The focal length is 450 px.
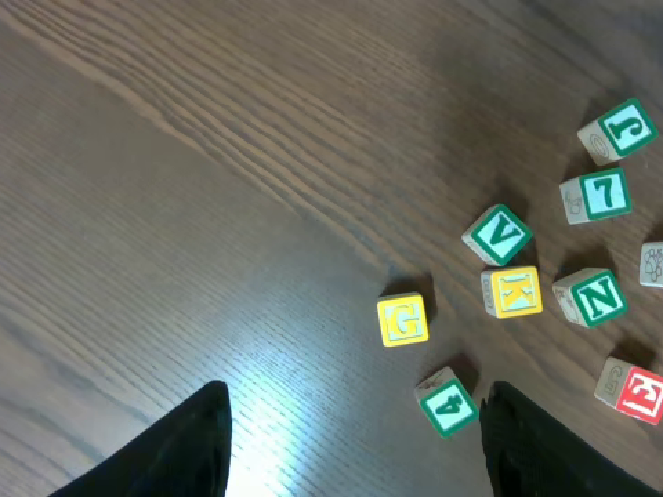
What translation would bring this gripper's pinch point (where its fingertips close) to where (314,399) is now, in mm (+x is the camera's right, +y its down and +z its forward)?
(-16, 76, 231)

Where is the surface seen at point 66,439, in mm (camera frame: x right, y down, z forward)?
(-199, 144, 343)

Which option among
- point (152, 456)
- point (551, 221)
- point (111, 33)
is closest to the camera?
point (152, 456)

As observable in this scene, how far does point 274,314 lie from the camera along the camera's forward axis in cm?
33.0

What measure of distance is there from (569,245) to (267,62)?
25.7cm

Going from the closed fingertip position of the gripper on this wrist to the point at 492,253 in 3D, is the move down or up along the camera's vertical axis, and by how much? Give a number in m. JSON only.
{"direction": "up", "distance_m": 0.031}

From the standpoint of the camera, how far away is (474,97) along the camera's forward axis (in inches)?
12.61

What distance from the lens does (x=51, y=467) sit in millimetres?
344

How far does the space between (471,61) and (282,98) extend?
0.463ft

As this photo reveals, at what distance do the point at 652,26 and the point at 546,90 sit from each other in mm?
89

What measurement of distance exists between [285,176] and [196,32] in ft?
0.424

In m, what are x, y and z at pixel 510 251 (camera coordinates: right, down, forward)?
(0.116, 0.002, 0.286)

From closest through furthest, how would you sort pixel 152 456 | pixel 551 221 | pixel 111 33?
pixel 152 456
pixel 551 221
pixel 111 33

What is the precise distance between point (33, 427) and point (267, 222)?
0.773 feet

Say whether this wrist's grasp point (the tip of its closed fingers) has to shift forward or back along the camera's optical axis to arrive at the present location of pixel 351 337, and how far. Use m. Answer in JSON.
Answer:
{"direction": "forward", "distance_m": 0.229}

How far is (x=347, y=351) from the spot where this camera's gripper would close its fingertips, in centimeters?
23.3

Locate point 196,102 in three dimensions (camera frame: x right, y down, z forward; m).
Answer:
(-0.100, -0.109, 0.340)

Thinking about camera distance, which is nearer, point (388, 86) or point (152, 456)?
point (152, 456)

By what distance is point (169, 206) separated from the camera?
339 millimetres

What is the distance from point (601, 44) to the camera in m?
0.312

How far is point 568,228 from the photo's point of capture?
31.1cm

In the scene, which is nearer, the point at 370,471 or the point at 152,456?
the point at 152,456

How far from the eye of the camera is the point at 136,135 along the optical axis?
0.344 metres

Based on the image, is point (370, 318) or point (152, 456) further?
point (370, 318)

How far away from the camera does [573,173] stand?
0.312 m

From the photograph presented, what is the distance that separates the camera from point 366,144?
327mm

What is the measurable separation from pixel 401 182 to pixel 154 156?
0.186 m
